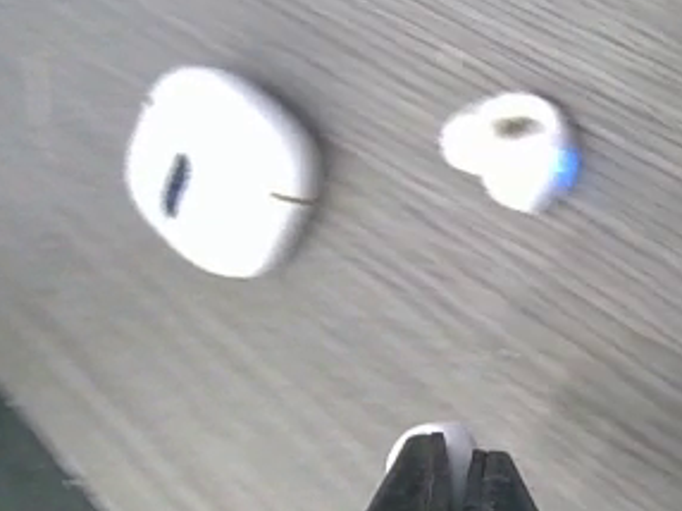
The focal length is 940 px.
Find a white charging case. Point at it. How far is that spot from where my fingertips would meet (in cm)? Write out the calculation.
Where the fingertips would meet: pixel (458, 475), depth ≈ 14.9 cm
White charging case: pixel (225, 177), depth ≈ 22.5 cm
Forward = object depth − fingertip depth = 22.5 − 14.9 = 7.6 cm
Right of the fingertips ≈ -5.8 cm
Down from the fingertips ≈ -6.2 cm
Total distance = √(forward² + right² + down²) = √(7.6² + (-5.8)² + (-6.2)²) = 11.4 cm
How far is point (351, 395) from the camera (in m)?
0.235
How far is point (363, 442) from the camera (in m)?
0.233
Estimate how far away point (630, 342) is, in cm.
19.2
